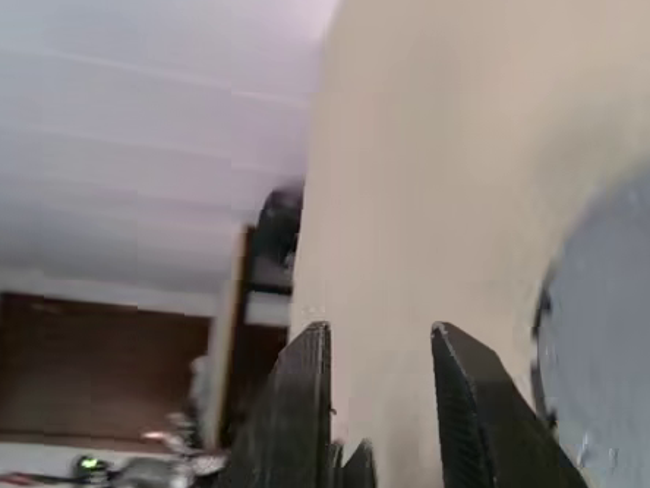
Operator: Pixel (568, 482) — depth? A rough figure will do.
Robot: Maybe 7 cm.
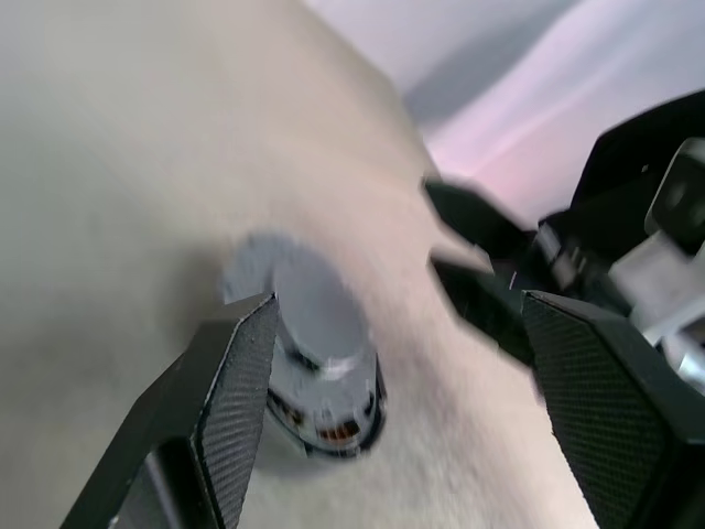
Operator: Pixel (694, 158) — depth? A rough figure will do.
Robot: Maybe 17 cm.
